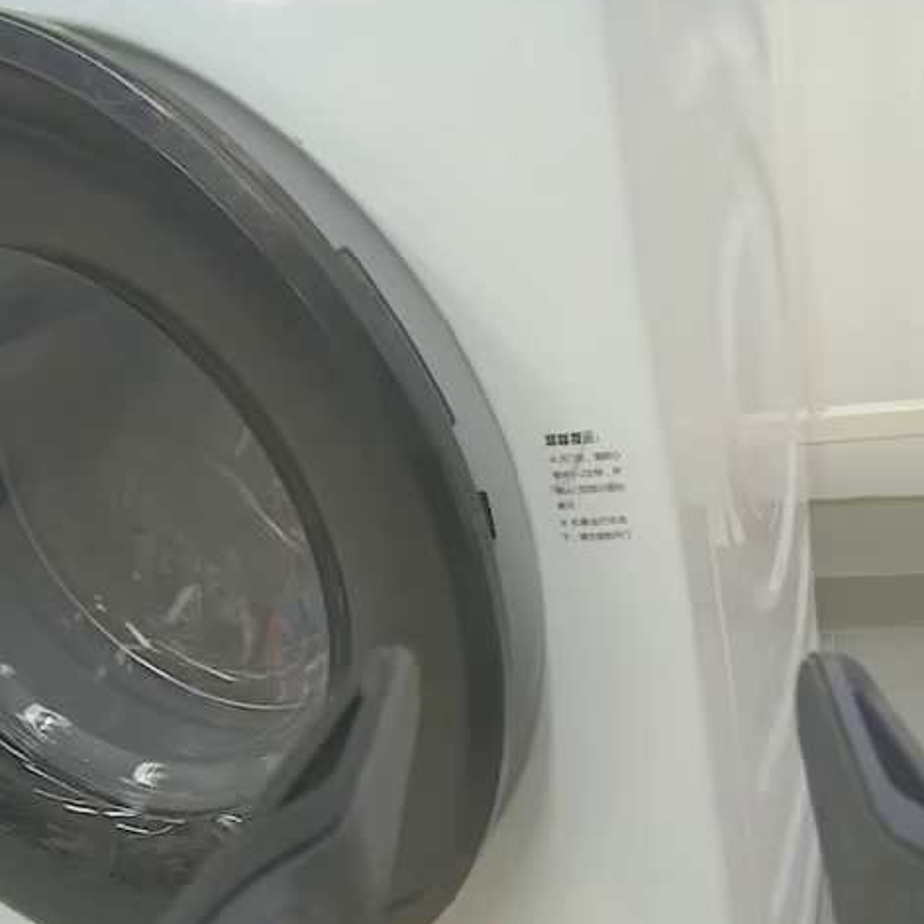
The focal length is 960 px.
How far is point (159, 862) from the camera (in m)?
0.489
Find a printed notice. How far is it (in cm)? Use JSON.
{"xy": [585, 462], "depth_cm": 36.4}
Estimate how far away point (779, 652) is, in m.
0.582
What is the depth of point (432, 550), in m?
0.349
